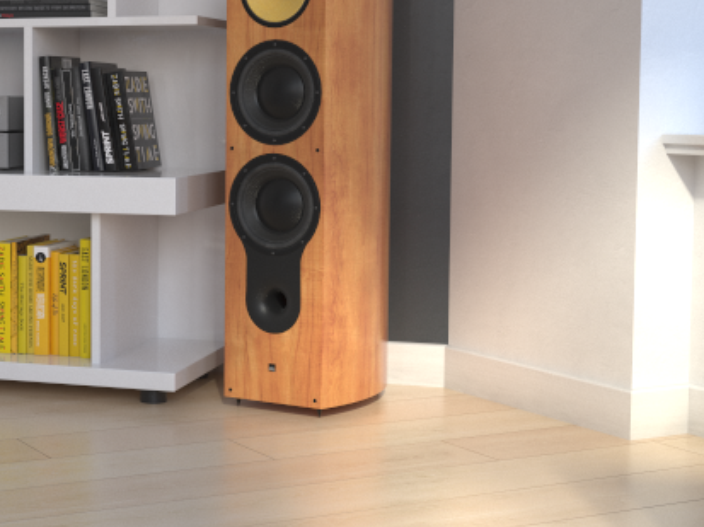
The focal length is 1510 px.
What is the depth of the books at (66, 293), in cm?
354.2
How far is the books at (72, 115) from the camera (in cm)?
357.1
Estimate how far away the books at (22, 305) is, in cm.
355.1
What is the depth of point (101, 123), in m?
3.523
